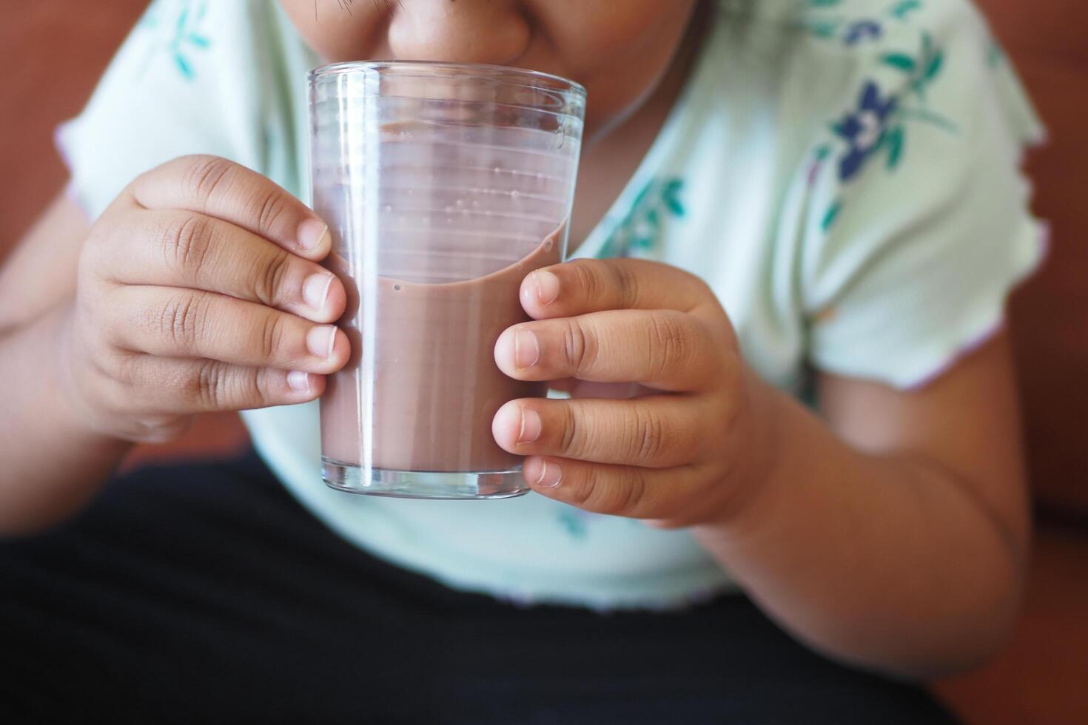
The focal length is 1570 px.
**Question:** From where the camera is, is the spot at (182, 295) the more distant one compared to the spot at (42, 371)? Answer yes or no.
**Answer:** No

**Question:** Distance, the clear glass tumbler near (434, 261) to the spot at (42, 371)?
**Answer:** The clear glass tumbler near (434, 261) and the spot at (42, 371) sit about 205 millimeters from each other.

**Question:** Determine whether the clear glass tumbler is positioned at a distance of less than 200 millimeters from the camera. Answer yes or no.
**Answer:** No

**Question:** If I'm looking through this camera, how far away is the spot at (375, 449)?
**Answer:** The distance between the lens and the spot at (375, 449) is 437 millimeters.

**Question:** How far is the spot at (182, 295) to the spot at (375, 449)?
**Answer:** Between the spot at (182, 295) and the spot at (375, 449), the distance is 71 millimeters.

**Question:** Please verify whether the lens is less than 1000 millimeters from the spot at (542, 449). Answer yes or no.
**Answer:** Yes

